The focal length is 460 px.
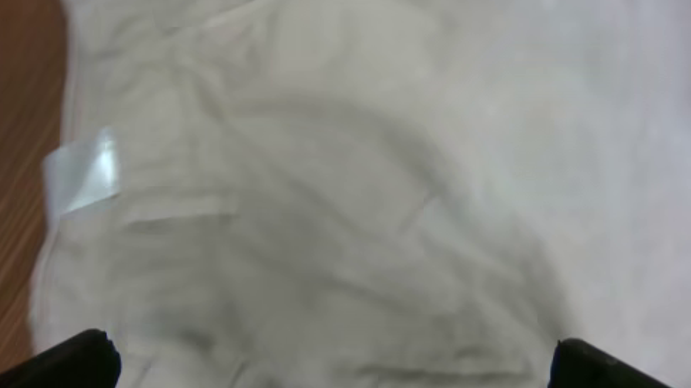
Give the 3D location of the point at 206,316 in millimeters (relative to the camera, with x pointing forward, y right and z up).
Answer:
(220, -67, -59)

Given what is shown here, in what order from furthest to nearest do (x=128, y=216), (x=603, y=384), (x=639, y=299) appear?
(x=128, y=216) > (x=639, y=299) > (x=603, y=384)

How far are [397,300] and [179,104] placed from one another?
148 millimetres

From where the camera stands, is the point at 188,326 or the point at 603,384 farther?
the point at 188,326

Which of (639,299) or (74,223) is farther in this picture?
(74,223)

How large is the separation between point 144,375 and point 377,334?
0.372 ft

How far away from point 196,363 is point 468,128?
0.565 ft

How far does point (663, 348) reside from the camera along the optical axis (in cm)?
20.5

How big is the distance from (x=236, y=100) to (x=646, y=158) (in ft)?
0.656

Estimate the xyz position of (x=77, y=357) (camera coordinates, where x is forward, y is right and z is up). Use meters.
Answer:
(0.081, -0.048, -0.029)

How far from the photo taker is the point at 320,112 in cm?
23.2

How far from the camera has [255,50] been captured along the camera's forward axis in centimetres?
23.9

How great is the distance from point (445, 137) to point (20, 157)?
22.1 cm

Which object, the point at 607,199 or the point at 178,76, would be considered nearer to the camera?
the point at 607,199

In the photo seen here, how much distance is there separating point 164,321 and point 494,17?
0.729ft

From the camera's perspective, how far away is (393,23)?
9.31 inches

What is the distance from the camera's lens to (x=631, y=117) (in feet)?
0.727

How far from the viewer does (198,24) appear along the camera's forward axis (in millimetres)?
243

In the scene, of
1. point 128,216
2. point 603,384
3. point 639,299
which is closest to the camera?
point 603,384

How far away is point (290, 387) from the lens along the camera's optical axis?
0.698 ft

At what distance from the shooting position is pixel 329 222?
0.733 feet

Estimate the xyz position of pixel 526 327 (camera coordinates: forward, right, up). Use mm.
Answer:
(210, 82, -61)

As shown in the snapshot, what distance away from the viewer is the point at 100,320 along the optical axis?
0.223 m
